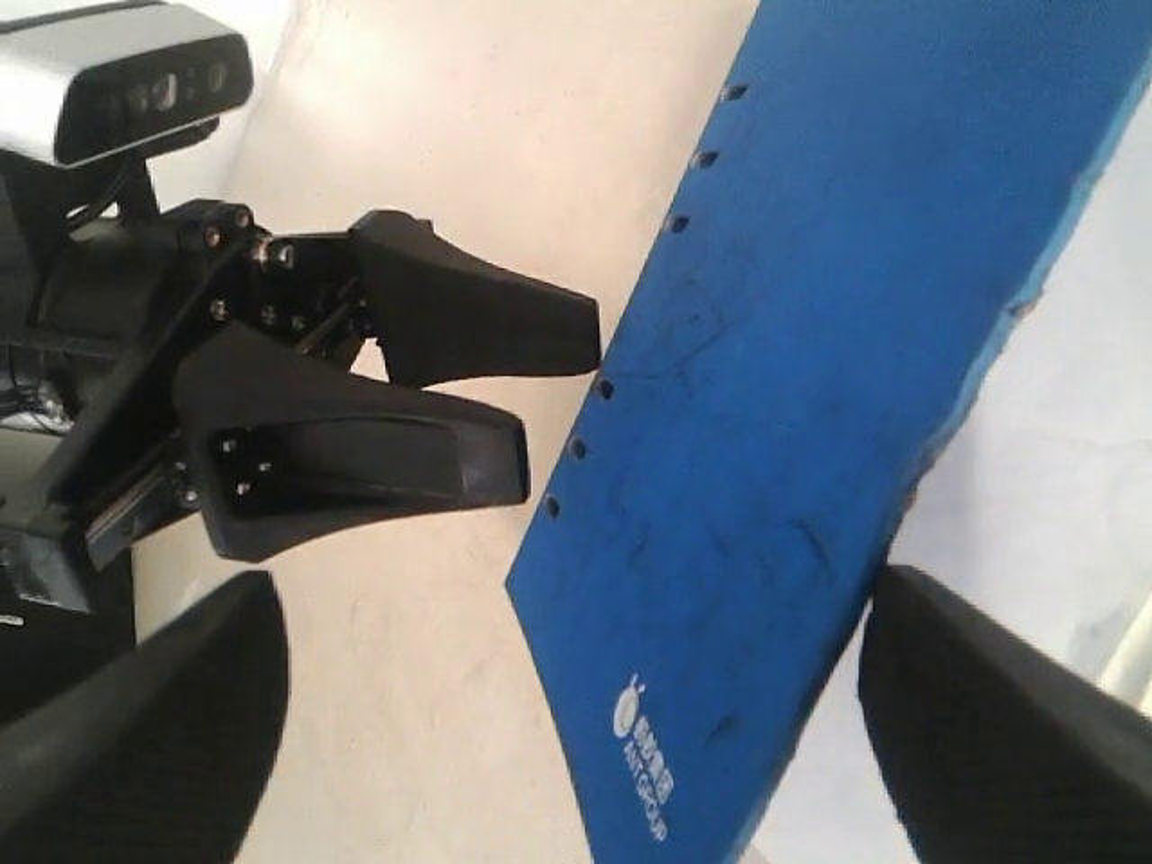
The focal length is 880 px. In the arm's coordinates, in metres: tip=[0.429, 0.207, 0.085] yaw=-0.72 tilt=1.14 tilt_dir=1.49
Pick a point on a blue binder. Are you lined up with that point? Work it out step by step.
Blue binder: pixel (897, 162)
Going straight down, the gripper lands at: (712, 655)
Gap right in the picture ≈ 0.044 m
Gap up in the picture ≈ 0.067 m
Picture right, in the arm's axes = (cos(yaw), sin(yaw)) = (cos(-0.72), sin(-0.72)) = (0.752, -0.659)
Picture up, in the arm's axes = (-sin(yaw), cos(yaw)) = (0.659, 0.752)
Move = gap right × picture right + gap up × picture up = 0.044 × (0.752, -0.659) + 0.067 × (0.659, 0.752) = (0.077, 0.021) m
Goal = tip + move = (0.429, 0.207) + (0.077, 0.021) = (0.506, 0.228) m
Length of the move = √(0.077² + 0.021²) = 0.080 m
Lined up (within 0.02 m)? 0.080 ≥ 0.02, so no
